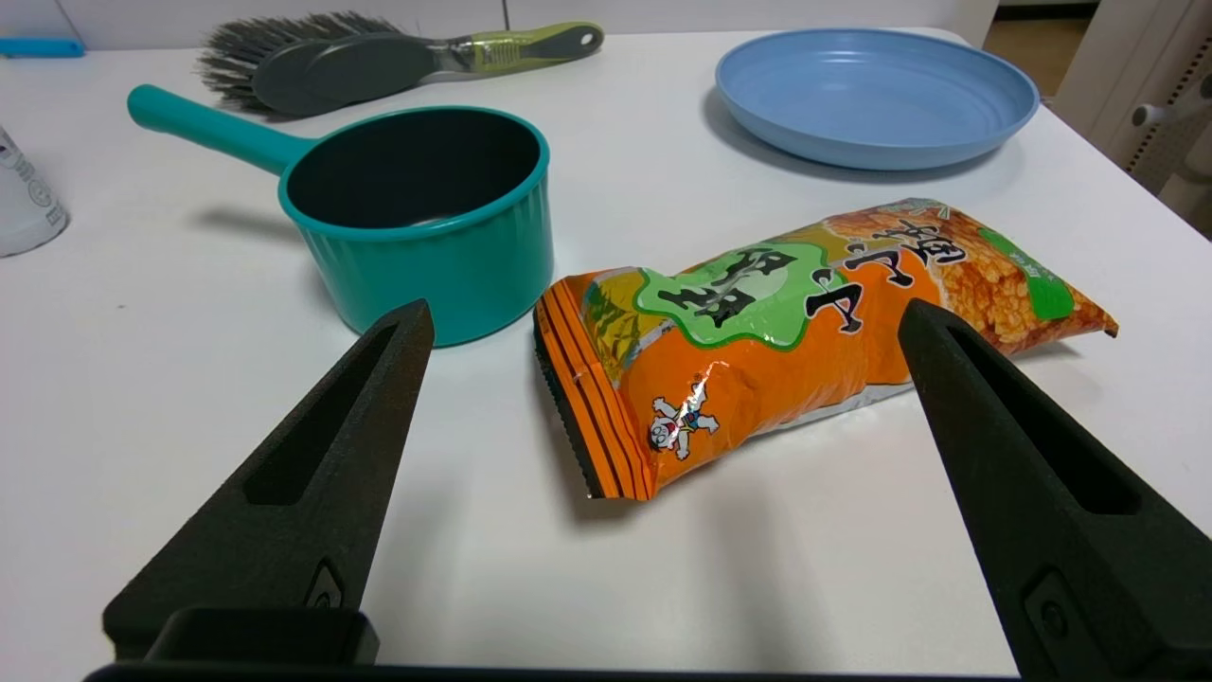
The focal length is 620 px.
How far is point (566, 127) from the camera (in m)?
0.428
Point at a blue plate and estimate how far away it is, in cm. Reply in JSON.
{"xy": [876, 94], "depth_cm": 44.0}
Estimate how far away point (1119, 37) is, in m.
1.070
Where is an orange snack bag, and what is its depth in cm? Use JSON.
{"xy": [805, 312], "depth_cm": 19.5}
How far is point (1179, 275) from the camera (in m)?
0.288
